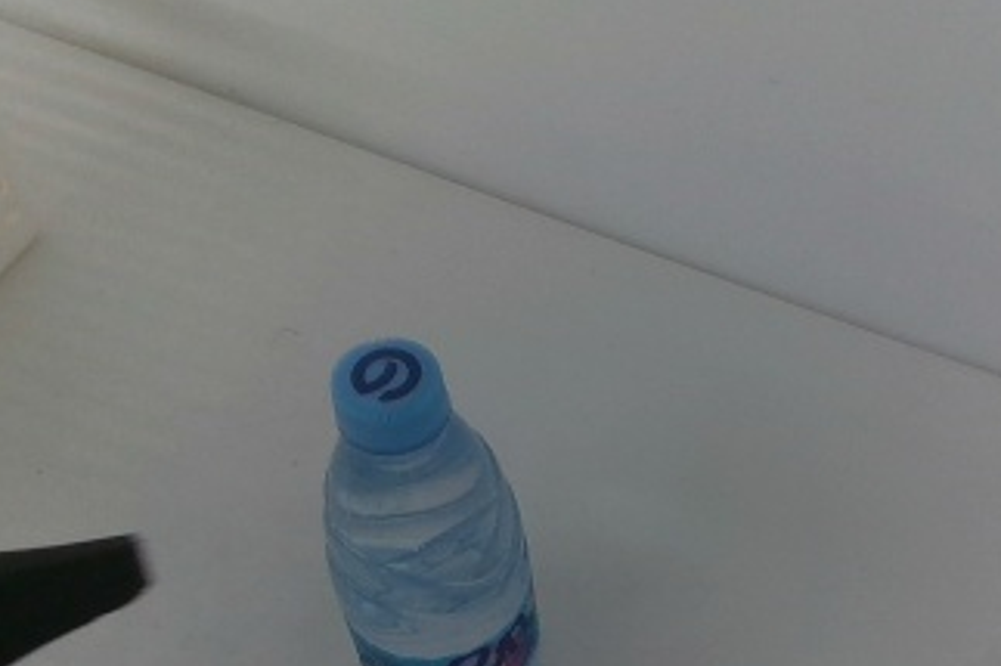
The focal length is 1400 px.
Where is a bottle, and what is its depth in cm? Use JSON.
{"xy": [429, 556], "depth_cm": 43.2}
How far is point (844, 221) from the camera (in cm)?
60.3
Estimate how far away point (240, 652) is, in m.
0.531
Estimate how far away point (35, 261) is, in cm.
64.6
